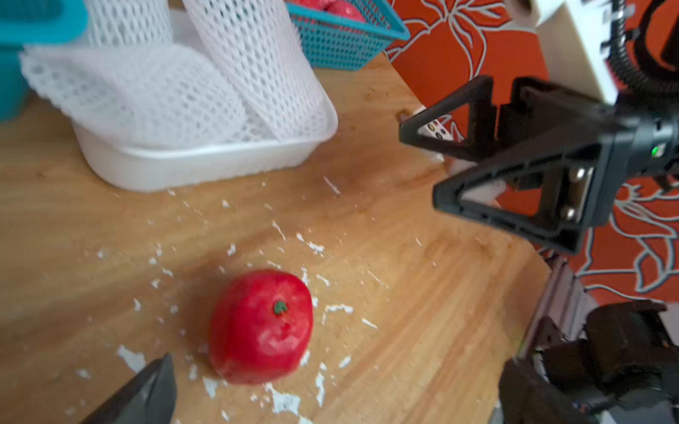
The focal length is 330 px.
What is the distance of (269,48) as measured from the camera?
26.5 cm

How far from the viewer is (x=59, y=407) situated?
0.620 ft

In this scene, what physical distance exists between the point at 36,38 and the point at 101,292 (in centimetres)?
14.9

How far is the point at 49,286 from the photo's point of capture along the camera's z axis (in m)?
0.211

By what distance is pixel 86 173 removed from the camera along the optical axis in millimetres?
255

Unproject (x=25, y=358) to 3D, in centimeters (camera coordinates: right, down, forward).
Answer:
(-17.8, 7.7, 19.0)

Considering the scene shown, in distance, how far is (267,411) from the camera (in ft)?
0.804

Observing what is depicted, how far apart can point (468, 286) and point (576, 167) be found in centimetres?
31.7

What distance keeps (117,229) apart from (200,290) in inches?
2.96

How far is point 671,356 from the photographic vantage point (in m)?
0.341

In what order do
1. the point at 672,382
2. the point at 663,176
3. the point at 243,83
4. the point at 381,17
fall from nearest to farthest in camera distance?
the point at 663,176 → the point at 243,83 → the point at 672,382 → the point at 381,17

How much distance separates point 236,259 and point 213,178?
7.5 centimetres

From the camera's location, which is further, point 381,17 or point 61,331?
point 381,17

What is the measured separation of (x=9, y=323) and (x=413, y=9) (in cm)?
83.1

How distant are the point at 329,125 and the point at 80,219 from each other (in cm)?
23.4

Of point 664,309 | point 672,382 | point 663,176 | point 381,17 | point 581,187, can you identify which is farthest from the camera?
point 381,17

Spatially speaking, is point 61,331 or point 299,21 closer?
point 61,331

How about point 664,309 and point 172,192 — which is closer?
point 172,192

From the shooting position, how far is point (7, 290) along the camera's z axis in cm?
19.9

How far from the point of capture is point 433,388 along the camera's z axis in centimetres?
33.6

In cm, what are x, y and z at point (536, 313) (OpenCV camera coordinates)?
(30.2, 14.4, 51.0)

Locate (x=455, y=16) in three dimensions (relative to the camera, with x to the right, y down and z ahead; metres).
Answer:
(0.252, -0.401, 0.685)

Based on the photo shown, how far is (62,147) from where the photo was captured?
0.253 meters
